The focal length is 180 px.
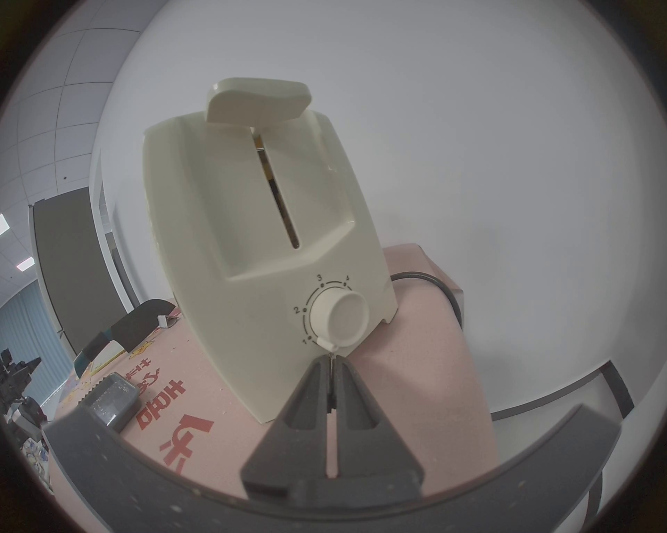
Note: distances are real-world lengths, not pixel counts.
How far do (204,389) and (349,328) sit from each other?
0.127m

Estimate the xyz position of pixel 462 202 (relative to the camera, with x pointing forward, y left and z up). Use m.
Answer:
(0.258, -0.221, 0.109)

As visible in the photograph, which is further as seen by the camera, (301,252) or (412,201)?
(412,201)

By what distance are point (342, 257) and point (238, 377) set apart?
0.079 metres

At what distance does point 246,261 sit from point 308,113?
0.097 m

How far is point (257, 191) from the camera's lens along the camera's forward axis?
0.076 m

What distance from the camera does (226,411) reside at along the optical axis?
0.083 metres

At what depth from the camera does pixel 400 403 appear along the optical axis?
2.55 inches

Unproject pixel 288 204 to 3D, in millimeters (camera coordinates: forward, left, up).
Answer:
(86, 23, 31)

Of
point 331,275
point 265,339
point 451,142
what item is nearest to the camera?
point 265,339

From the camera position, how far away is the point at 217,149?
0.062m

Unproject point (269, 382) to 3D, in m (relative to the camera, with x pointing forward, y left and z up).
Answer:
(0.074, 0.030, -0.056)

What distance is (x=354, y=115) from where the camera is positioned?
254 mm

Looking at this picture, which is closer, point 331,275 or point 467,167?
point 331,275

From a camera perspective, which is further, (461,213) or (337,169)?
(461,213)

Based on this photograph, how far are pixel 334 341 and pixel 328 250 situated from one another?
4.6cm

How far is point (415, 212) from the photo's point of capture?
0.969 feet

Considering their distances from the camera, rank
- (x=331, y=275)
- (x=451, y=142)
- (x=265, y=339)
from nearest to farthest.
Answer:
(x=265, y=339), (x=331, y=275), (x=451, y=142)

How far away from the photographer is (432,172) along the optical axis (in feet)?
0.846

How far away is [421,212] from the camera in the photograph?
0.954 feet

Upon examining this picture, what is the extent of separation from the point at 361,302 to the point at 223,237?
0.228 feet

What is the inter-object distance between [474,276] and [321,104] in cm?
43.6

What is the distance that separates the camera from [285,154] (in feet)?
0.278
